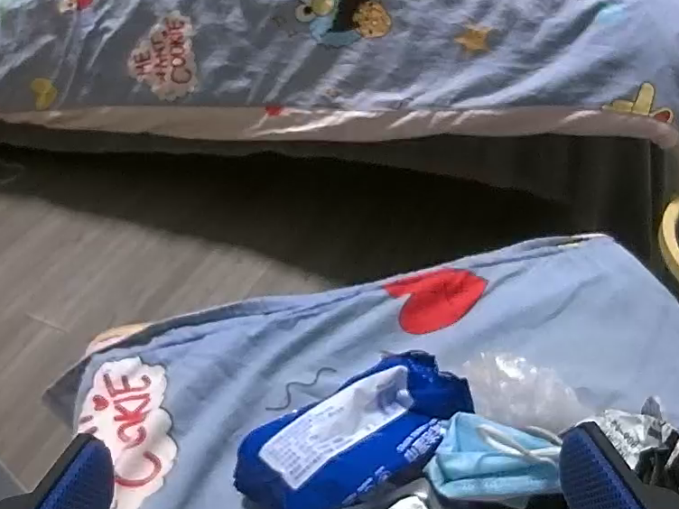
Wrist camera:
### Work out which of the cartoon-print cover located at (506,7) and the blue face mask located at (486,459) is closer to the camera. Reply in plain English.
The nearer one is the blue face mask.

### Give an estimate of the overall length of the blue wet-wipe packet located at (316,459). Reply in plain English.
Roughly 5.8 inches.

### So how far away from us is the blue wet-wipe packet located at (316,459) in this picture? Reply in plain English.
Estimated at 11.6 inches.

